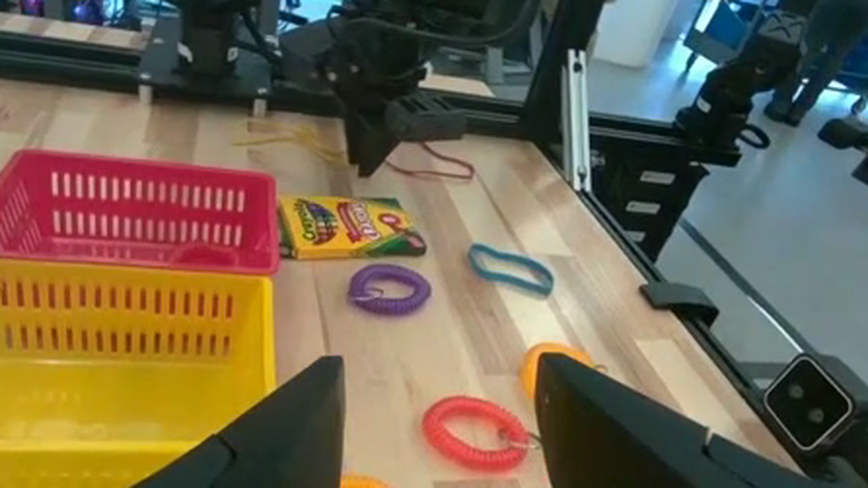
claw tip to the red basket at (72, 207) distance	35.8 cm
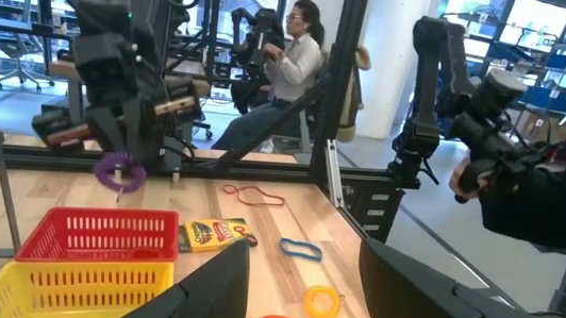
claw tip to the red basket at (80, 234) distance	42.0 cm
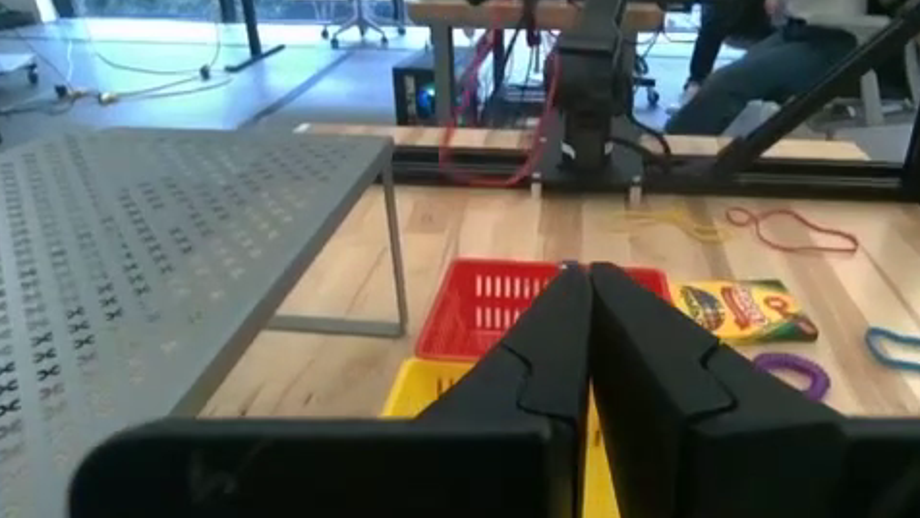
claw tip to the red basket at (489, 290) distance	35.7 cm
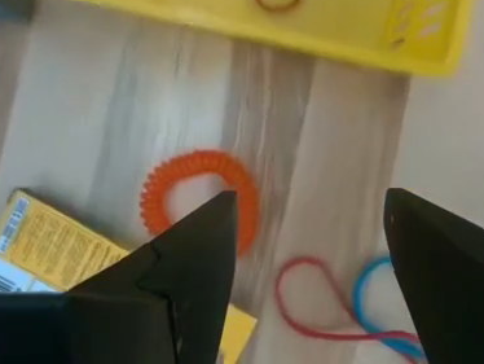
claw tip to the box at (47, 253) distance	12.7 cm
